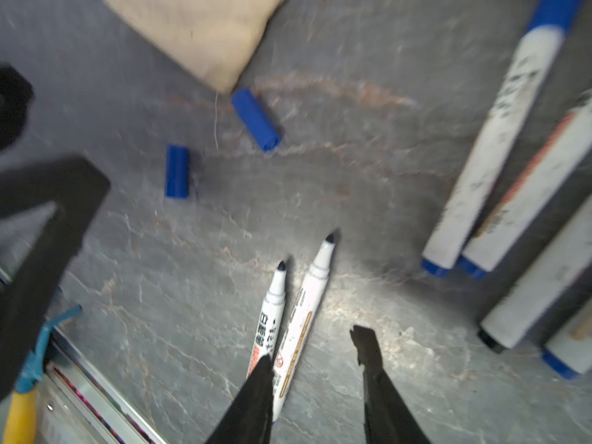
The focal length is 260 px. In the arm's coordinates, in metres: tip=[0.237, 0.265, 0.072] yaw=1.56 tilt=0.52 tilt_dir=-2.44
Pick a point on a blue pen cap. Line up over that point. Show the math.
Blue pen cap: pixel (562, 15)
Where the gripper would land: (351, 305)
Error right in the image ≈ 0.085 m
Error up in the image ≈ 0.125 m
Image right, in the arm's axes = (cos(yaw), sin(yaw)) = (cos(1.56), sin(1.56)) = (0.011, 1.000)
Image up, in the arm's axes = (-sin(yaw), cos(yaw)) = (-1.000, 0.011)
Move = error right · image right + error up · image up = 0.085 · (0.011, 1.000) + 0.125 · (-1.000, 0.011) = (-0.124, 0.086) m
New position = tip + move = (0.237, 0.265) + (-0.124, 0.086) = (0.113, 0.351) m
Length of the move = √((-0.124)² + 0.086²) = 0.151 m
Lined up to begin with (within 0.02 m)? 0.151 ≥ 0.02, so no
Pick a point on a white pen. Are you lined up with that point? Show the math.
White pen: pixel (316, 276)
Where the gripper would land: (351, 305)
Error right in the image ≈ -0.017 m
Error up in the image ≈ 0.018 m
Image right, in the arm's axes = (cos(yaw), sin(yaw)) = (cos(1.56), sin(1.56)) = (0.011, 1.000)
Image up, in the arm's axes = (-sin(yaw), cos(yaw)) = (-1.000, 0.011)
Move = error right · image right + error up · image up = -0.017 · (0.011, 1.000) + 0.018 · (-1.000, 0.011) = (-0.018, -0.017) m
New position = tip + move = (0.237, 0.265) + (-0.018, -0.017) = (0.219, 0.248) m
Length of the move = √((-0.018)² + (-0.017)²) = 0.025 m
Lined up (within 0.02 m)? 0.025 ≥ 0.02, so no
